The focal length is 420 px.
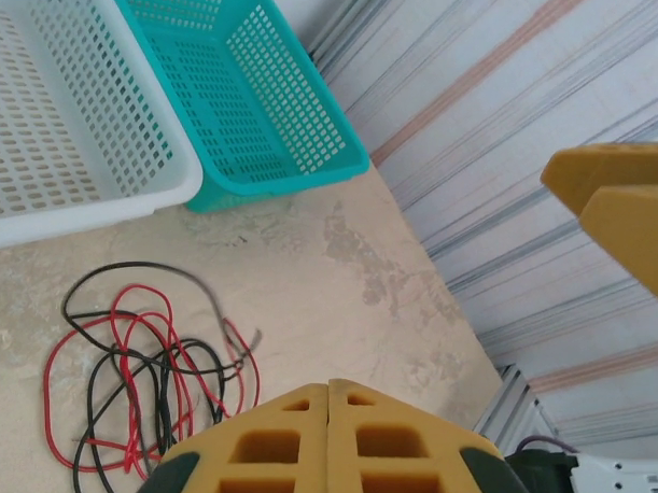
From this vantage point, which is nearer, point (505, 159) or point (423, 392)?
point (423, 392)

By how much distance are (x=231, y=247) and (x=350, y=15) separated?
0.589 meters

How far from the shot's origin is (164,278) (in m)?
0.412

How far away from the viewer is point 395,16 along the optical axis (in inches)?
30.29

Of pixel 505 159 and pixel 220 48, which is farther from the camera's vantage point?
pixel 505 159

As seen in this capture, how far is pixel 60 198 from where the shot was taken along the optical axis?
0.374 metres

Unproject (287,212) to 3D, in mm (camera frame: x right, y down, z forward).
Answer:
(-57, -46, 573)

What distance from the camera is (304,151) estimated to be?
23.84 inches

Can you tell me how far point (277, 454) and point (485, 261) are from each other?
0.760 metres

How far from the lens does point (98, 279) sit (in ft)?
1.215

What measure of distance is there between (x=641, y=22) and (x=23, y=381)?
81.2cm

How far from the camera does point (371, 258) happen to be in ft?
2.119

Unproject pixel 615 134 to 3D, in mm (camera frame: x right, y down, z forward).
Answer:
(420, -165, 616)

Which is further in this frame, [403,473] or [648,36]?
[648,36]

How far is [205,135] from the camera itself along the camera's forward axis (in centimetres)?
53.5

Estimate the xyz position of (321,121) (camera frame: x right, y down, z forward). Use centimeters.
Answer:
(-1.1, -17.5, 58.6)

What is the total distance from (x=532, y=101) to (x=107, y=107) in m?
0.611

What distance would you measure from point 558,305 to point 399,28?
56.8 centimetres

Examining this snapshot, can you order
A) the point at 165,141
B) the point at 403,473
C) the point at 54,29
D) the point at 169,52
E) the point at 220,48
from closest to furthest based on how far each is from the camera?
the point at 403,473 → the point at 165,141 → the point at 54,29 → the point at 169,52 → the point at 220,48

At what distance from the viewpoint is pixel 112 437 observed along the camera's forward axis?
32.2 cm

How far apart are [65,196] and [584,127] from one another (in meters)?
0.693

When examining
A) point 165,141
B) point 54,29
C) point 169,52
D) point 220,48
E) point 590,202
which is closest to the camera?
point 590,202

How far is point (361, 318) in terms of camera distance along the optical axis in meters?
0.571
